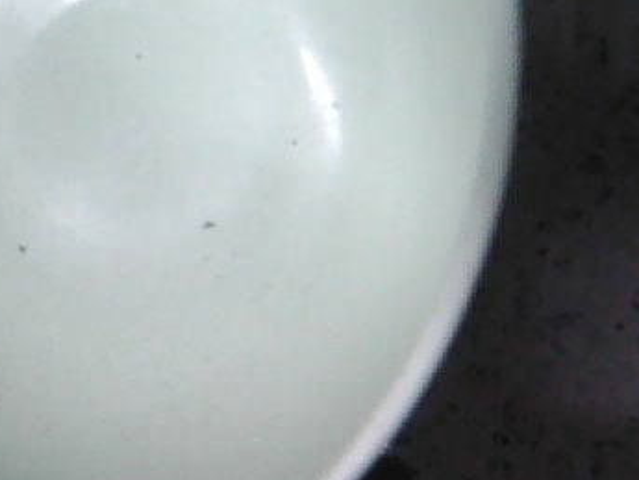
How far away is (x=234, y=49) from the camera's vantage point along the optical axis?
0.152 m

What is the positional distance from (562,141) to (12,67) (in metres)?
0.092

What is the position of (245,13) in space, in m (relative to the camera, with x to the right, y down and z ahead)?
(-0.012, -0.037, 0.152)

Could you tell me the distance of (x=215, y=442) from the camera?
12.9 cm

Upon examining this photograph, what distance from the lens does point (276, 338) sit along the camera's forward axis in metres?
0.140

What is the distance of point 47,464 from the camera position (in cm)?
13.5

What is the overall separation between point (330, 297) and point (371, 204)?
0.050ft

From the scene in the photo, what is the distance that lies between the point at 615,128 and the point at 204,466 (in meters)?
0.080

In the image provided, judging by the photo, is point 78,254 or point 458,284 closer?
point 458,284

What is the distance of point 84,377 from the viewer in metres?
0.147

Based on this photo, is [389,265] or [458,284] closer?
[458,284]

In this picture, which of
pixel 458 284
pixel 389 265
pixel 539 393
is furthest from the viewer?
pixel 539 393

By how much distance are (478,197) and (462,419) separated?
0.208 feet

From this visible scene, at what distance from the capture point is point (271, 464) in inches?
4.47

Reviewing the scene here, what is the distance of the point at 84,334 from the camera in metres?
0.151

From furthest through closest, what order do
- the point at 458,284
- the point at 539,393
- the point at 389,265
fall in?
1. the point at 539,393
2. the point at 389,265
3. the point at 458,284

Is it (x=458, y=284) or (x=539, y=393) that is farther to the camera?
(x=539, y=393)

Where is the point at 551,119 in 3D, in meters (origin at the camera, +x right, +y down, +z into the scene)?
(0.037, -0.019, 0.144)

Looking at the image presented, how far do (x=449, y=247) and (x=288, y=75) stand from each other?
0.213ft

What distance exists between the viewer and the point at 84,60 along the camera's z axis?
0.157m

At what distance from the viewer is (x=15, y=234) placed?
156mm

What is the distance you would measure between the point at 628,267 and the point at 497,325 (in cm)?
2.2

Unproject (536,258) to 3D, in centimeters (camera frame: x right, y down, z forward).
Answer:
(3.4, 0.3, 14.3)
